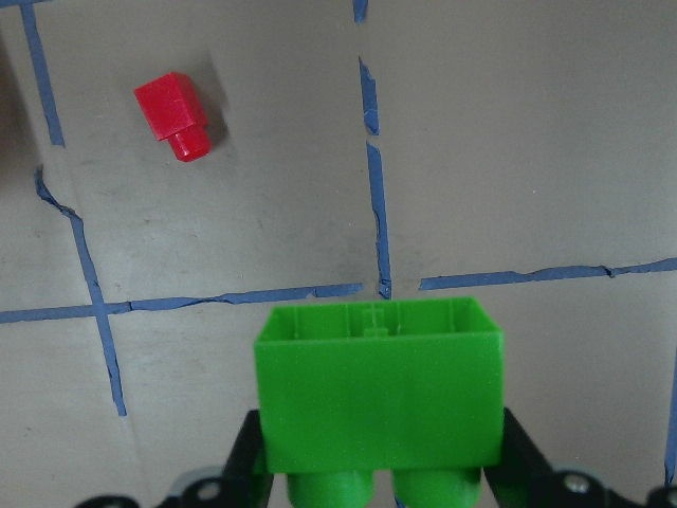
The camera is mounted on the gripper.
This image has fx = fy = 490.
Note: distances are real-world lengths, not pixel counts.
how far away is pixel (x=202, y=65) from pixel (x=122, y=286) Best guess: 0.188 meters.
how far away is pixel (x=16, y=368) from pixel (x=337, y=191) Best guess: 0.324 meters.
how far away is pixel (x=299, y=65) from pixel (x=479, y=16) Best guess: 0.129 meters.
Is pixel (x=299, y=65) more than 0.63 meters from where the picture was taken? No.
Of pixel (x=337, y=191) and pixel (x=514, y=484), which lies nearer to the camera? It looks like pixel (x=514, y=484) is nearer.
Give me the depth of pixel (x=122, y=286). It's about 0.401 meters away.
